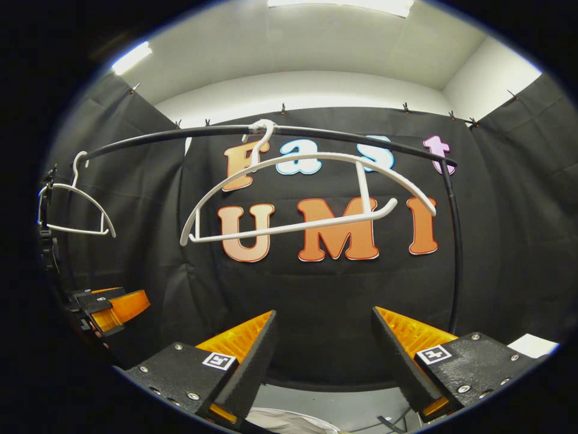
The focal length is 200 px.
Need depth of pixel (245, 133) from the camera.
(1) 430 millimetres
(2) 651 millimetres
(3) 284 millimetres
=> (3) 284 millimetres
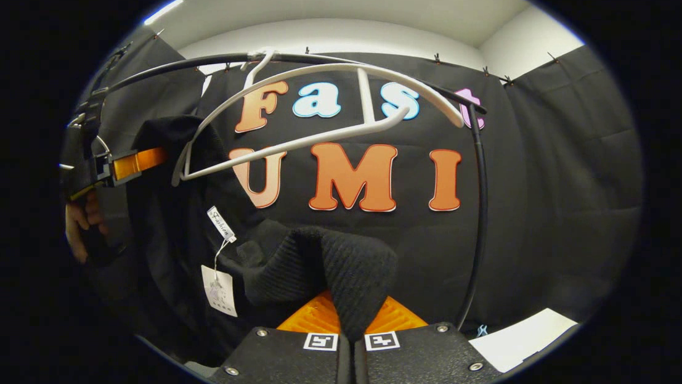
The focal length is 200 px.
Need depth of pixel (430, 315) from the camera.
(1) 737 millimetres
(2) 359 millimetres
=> (1) 737 millimetres
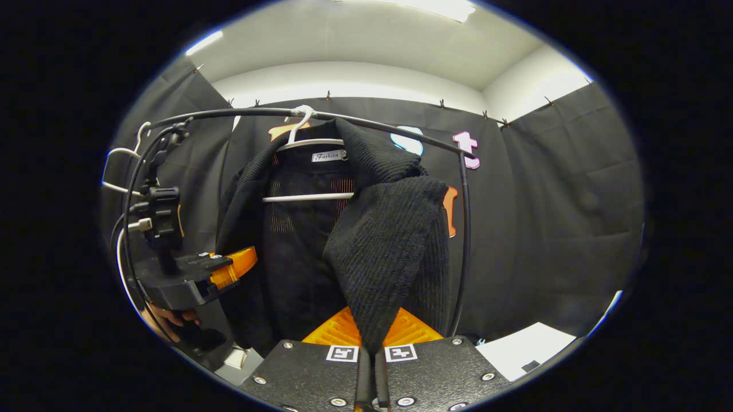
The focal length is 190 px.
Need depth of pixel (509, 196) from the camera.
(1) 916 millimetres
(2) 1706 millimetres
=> (1) 916 millimetres
